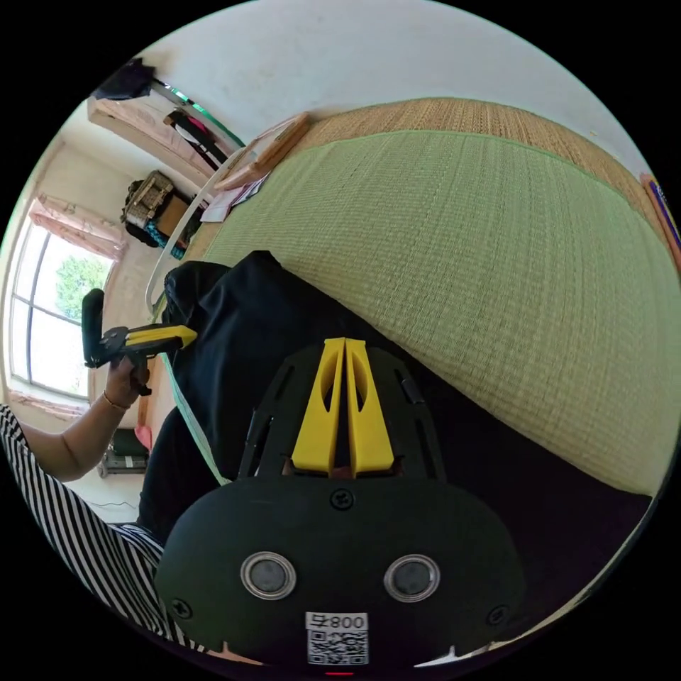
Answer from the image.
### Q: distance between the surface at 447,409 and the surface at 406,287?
11.7 centimetres

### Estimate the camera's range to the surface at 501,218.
14.7 centimetres

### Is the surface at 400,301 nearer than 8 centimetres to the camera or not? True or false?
false

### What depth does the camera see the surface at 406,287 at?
18.3 centimetres

